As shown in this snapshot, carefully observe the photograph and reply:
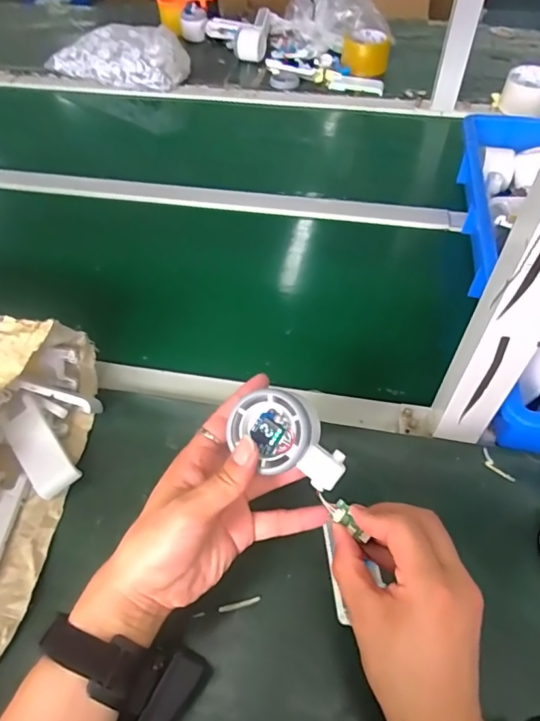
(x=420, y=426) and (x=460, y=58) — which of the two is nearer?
(x=420, y=426)

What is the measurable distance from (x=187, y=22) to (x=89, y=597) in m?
1.256

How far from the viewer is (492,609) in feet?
1.273

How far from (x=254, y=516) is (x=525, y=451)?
10.73 inches

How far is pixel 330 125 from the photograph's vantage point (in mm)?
1030

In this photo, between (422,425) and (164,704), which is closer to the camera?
(164,704)

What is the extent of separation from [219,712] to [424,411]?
31.1cm

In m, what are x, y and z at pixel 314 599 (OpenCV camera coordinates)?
(0.036, 0.191, 0.387)

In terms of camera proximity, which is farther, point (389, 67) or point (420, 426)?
point (389, 67)

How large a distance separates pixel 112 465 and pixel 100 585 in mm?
164

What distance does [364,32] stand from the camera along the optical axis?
104.4 cm

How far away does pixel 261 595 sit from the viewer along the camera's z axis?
391 millimetres

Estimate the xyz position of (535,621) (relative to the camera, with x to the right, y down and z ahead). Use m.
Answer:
(0.208, 0.205, 0.380)

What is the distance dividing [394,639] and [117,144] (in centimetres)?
225.6

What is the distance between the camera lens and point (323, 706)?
0.348 meters

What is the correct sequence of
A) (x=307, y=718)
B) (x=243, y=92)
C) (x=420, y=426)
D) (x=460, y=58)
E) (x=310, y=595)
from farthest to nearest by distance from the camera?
(x=243, y=92) > (x=460, y=58) > (x=420, y=426) > (x=310, y=595) > (x=307, y=718)

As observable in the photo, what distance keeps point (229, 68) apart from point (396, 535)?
1.122 meters

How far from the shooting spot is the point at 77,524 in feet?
1.429

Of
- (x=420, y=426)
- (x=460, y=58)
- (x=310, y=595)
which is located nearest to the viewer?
(x=310, y=595)

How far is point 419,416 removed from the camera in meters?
0.484

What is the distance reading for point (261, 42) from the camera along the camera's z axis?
105.8 cm

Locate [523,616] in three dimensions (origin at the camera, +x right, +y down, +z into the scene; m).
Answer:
(0.200, 0.202, 0.383)

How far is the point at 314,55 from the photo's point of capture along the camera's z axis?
1044mm
